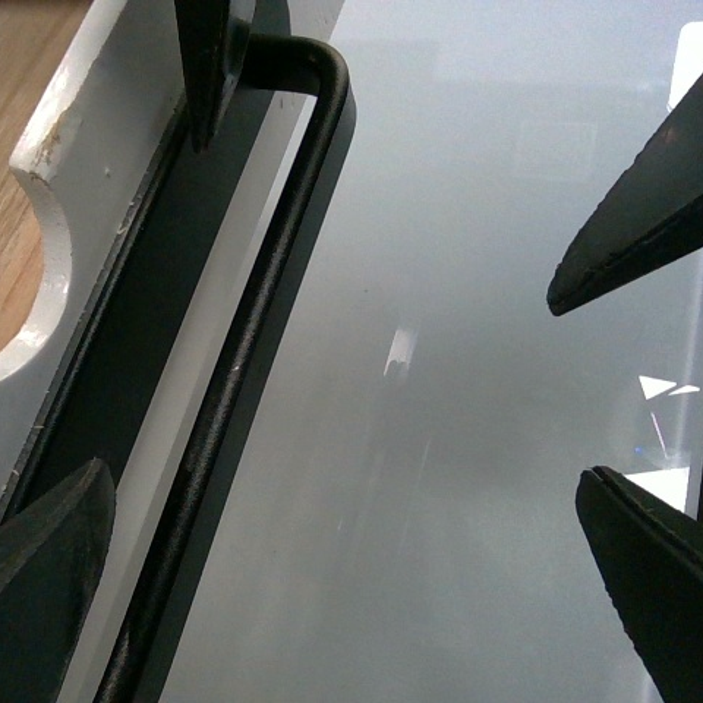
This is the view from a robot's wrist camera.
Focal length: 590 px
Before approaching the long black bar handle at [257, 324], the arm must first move 1.5cm to the left and 1.9cm up.
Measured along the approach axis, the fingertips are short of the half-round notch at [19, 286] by 9.3cm.
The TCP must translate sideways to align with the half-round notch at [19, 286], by 9.4cm to the left.
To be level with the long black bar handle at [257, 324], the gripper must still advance 2.3cm.
